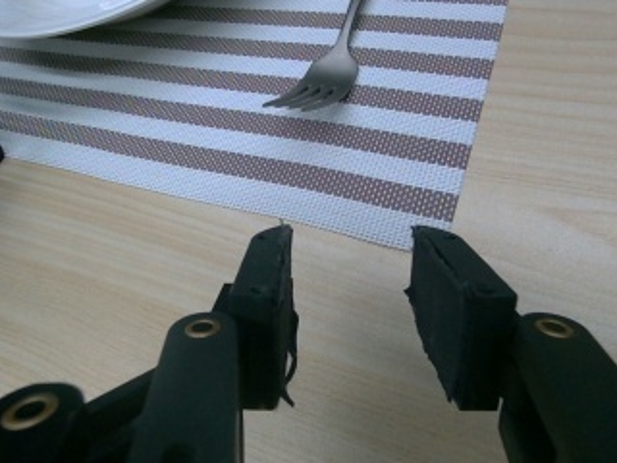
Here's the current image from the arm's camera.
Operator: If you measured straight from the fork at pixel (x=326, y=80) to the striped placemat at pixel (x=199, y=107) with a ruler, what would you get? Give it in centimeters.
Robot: 6.2 centimeters
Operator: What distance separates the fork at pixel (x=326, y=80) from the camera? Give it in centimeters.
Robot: 18.7 centimeters
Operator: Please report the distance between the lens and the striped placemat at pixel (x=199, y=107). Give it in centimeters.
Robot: 20.0 centimeters
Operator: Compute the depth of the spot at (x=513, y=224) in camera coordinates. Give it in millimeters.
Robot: 143 millimeters
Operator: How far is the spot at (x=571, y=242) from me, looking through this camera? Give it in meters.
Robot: 0.137 meters
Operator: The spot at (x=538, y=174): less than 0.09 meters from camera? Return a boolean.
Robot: false
